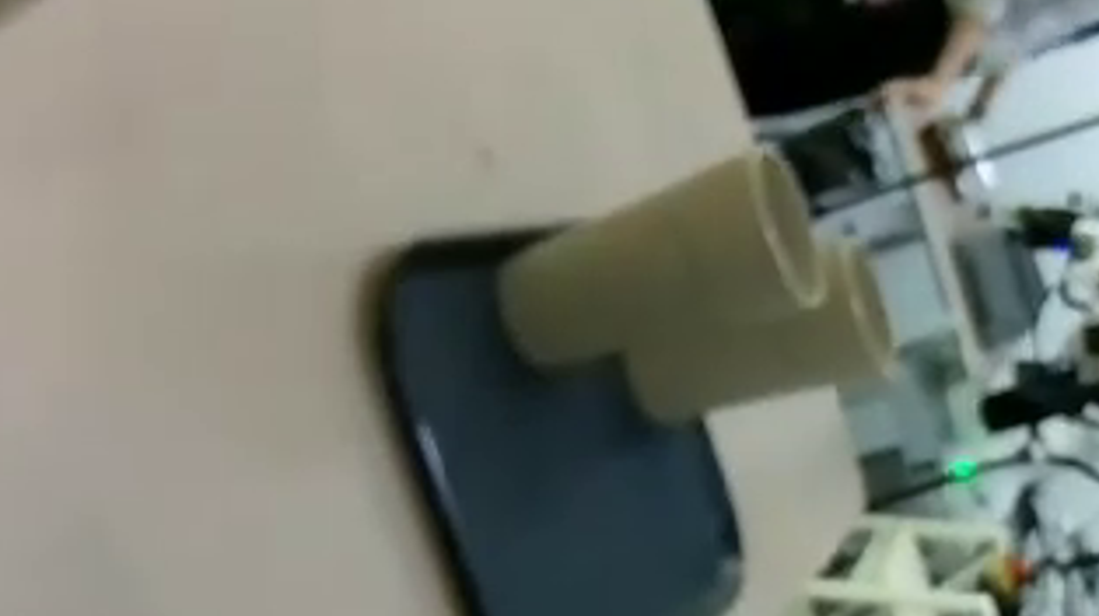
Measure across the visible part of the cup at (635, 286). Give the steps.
Real size ≈ 17.0 cm
Edge pixels: (513, 335), (806, 218)
Size in the image = √((806 - 513)² + (335 - 218)²) = 315 px
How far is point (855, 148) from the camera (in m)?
3.191
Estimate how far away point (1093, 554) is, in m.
2.929
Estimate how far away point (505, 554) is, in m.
0.621
